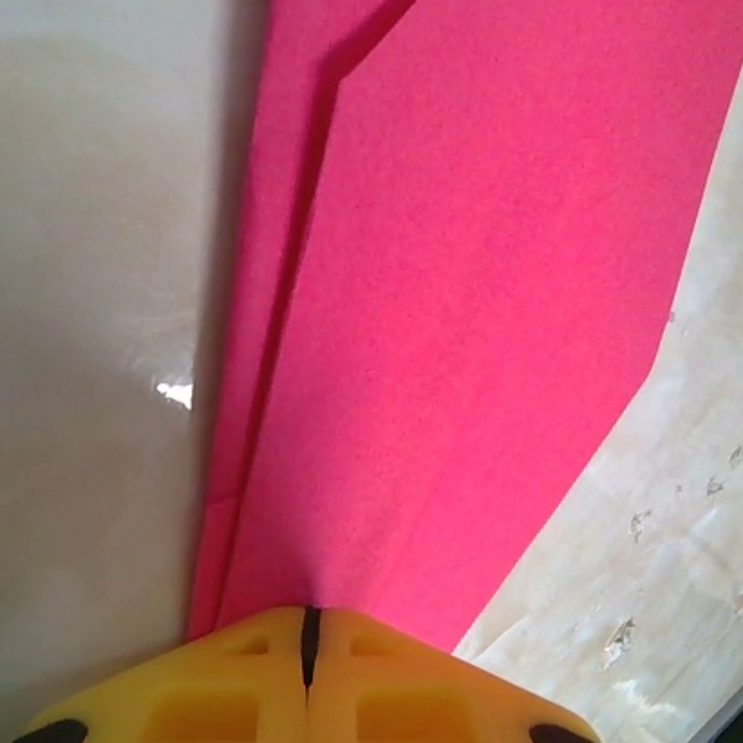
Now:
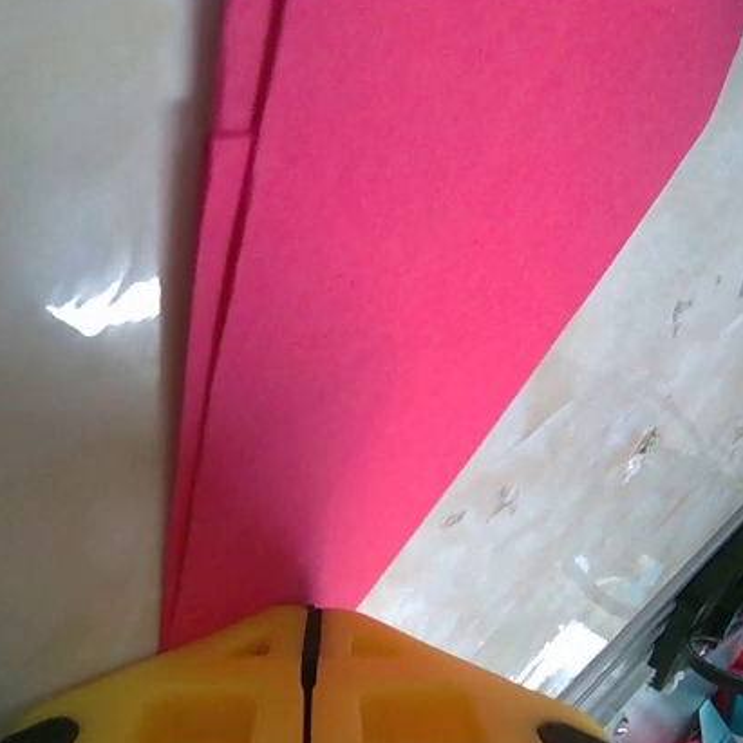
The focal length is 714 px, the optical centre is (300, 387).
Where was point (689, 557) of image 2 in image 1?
[708, 719]
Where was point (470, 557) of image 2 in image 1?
out of view
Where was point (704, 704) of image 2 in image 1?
out of view
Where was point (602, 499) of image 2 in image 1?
[581, 687]
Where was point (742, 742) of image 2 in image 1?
out of view
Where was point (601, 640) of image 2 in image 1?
out of view
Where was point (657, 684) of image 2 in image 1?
out of view
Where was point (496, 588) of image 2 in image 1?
out of view
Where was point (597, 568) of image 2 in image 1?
out of view
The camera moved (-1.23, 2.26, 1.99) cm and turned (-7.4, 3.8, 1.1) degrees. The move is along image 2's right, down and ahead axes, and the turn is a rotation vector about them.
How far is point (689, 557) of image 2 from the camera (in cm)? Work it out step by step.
Same point in image 1: (708, 719)
Lens distortion: small
Without the rotation = (708, 719) rotated by (7.4, -3.8, -1.1) degrees = (635, 597)
Parallax in x = 635 - 689 = -54 px
Pixels from centre = 635 - 300 = 335 px
Depth = (focal length * move right - pixels from centre * move ahead) / parallax = (714 * (-1.23) - 335 * 1.99) / (-54) = (-878.22 - 666.65) / (-54) = -1544.87 / (-54) = 28.6 cm
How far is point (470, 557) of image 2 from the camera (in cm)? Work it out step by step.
Same point in image 1: out of view, so can't triangulate
Depth by eye: about 12.5 cm
